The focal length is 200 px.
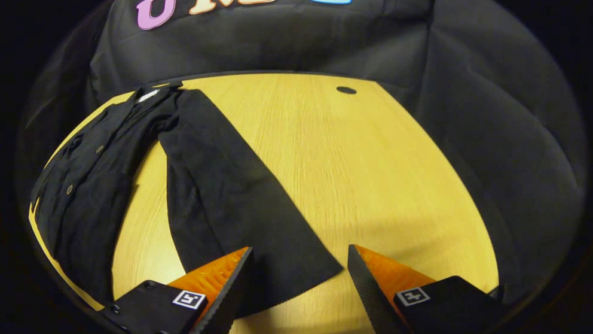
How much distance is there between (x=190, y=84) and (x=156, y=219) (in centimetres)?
52.8

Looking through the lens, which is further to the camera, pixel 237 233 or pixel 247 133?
pixel 247 133

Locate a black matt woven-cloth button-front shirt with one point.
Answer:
[98,188]

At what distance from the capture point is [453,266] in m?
0.139

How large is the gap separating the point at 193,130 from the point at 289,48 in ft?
1.995

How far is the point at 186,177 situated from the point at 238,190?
7.2cm

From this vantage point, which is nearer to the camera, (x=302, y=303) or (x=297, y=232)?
(x=302, y=303)

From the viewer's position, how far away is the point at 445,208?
20.2cm

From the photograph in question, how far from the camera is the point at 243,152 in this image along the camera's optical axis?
24.9cm

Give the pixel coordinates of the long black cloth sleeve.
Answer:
(242, 200)

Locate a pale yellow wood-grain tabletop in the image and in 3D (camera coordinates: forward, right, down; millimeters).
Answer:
(361, 176), at (232, 80, 12)

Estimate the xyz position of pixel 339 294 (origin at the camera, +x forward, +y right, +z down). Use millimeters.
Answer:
(128, 36, 118)

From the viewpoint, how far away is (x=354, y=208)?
197 mm

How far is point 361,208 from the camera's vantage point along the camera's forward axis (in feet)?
0.649

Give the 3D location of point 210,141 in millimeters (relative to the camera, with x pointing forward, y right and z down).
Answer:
(265, -125, -44)

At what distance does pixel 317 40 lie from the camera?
62.2 centimetres

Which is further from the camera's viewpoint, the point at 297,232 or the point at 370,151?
the point at 370,151

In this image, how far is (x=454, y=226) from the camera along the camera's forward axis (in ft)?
0.591

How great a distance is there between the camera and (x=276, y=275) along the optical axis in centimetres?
14.0

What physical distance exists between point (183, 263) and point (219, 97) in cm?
38.7
